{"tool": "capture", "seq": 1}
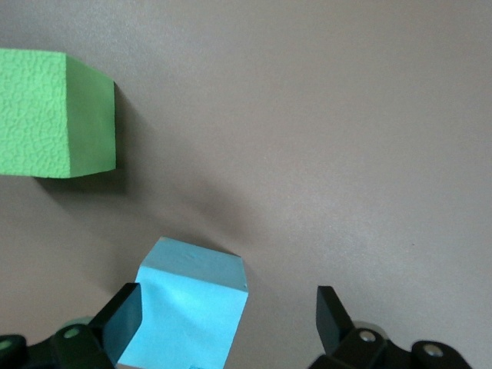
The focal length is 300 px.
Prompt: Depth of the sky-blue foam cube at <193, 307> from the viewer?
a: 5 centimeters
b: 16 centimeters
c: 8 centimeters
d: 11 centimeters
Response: b: 16 centimeters

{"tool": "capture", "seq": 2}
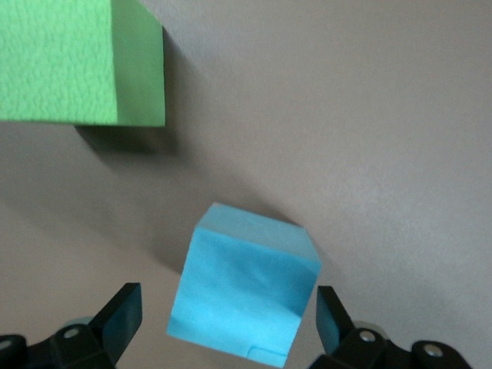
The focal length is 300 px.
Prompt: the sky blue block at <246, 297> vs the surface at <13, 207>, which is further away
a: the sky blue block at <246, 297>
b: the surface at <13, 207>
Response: b: the surface at <13, 207>

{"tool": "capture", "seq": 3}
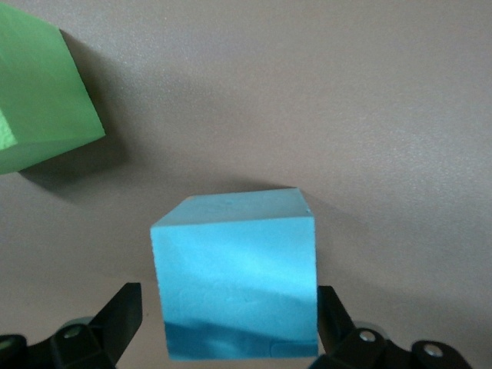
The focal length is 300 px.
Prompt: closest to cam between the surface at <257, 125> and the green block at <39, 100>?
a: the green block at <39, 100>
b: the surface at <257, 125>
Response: a: the green block at <39, 100>

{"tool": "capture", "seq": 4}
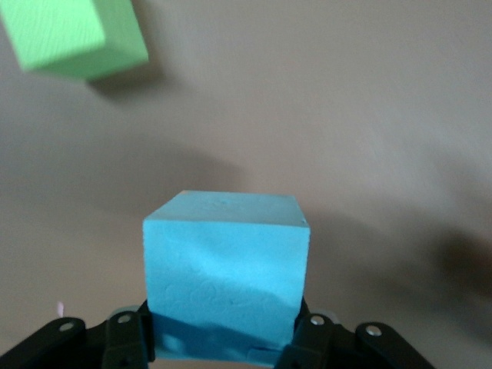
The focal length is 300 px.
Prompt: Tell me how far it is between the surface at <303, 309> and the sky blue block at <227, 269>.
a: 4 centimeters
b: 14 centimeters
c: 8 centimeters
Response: a: 4 centimeters

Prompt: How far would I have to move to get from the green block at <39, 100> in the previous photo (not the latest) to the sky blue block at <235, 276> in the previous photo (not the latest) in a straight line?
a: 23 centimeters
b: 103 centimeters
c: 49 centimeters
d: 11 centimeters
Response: d: 11 centimeters

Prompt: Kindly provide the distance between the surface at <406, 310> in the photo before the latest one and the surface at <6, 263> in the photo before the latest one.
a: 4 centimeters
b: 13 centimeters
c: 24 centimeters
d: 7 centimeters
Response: c: 24 centimeters

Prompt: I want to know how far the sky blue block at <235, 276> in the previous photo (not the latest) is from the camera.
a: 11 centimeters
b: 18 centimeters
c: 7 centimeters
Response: a: 11 centimeters

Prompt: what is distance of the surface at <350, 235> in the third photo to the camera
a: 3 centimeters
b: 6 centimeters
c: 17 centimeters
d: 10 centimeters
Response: c: 17 centimeters

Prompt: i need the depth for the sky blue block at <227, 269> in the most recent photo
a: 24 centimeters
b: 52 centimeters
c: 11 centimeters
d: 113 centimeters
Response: c: 11 centimeters

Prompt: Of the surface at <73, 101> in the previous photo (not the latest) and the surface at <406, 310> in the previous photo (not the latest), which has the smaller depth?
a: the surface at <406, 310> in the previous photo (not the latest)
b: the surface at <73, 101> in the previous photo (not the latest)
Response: b: the surface at <73, 101> in the previous photo (not the latest)

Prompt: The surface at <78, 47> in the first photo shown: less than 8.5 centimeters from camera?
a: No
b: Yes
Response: a: No

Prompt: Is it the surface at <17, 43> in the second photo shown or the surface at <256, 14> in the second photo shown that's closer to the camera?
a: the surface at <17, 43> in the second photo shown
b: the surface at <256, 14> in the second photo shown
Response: a: the surface at <17, 43> in the second photo shown

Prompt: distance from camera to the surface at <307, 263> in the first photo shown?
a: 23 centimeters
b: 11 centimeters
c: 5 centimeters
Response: a: 23 centimeters

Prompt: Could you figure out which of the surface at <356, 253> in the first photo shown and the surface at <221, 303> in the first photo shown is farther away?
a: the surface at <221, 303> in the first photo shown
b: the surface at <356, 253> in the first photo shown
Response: b: the surface at <356, 253> in the first photo shown

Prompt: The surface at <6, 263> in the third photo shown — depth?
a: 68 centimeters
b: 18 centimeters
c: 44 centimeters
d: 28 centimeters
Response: b: 18 centimeters

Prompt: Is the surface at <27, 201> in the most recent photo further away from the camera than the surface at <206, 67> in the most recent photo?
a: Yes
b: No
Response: a: Yes

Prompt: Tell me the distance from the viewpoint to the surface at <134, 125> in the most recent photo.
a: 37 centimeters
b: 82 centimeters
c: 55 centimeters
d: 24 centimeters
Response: d: 24 centimeters

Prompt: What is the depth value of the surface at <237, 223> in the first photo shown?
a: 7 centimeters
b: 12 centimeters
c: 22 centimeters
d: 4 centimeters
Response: c: 22 centimeters

